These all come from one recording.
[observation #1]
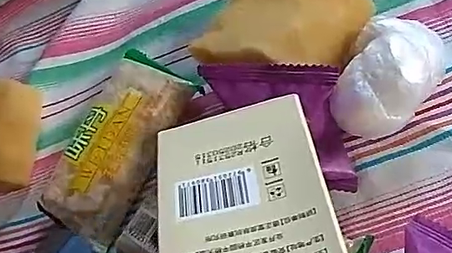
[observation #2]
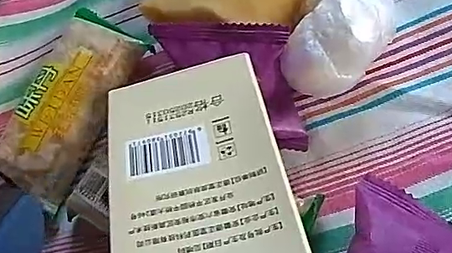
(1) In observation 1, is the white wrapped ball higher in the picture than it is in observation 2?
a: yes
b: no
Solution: b
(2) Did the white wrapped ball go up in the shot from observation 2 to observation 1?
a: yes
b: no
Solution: b
